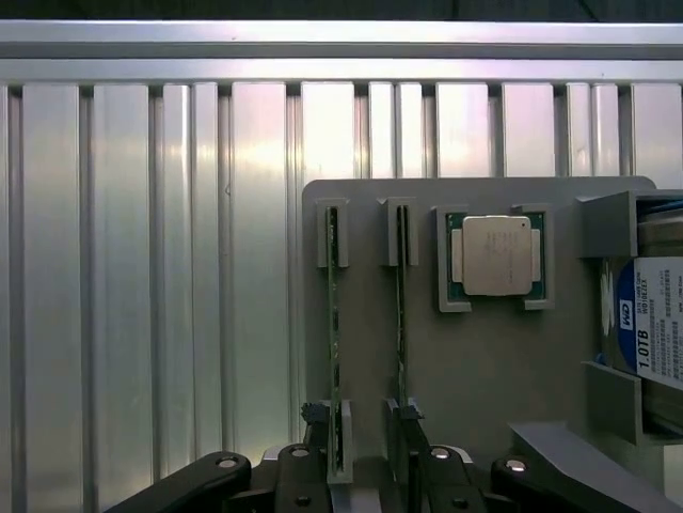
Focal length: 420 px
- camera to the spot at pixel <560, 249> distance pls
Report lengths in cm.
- 24 centimetres
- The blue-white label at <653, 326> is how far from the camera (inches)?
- 8 inches
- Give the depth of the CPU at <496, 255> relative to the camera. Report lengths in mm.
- 226 millimetres
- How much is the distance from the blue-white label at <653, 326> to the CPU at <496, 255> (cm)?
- 8 centimetres
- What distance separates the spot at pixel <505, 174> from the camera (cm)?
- 25 centimetres
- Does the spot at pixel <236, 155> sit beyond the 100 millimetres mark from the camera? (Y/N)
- Y
